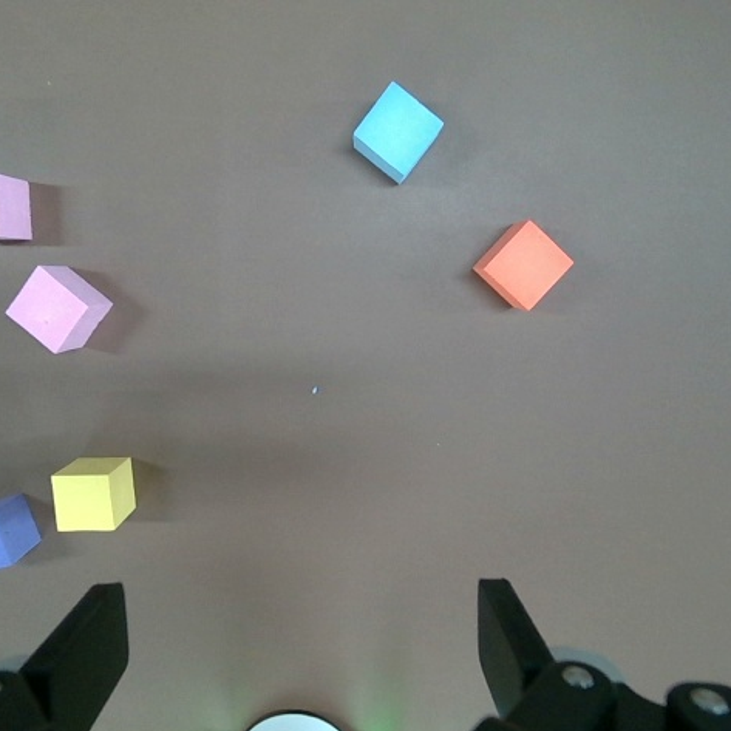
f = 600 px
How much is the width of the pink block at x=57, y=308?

0.076 meters

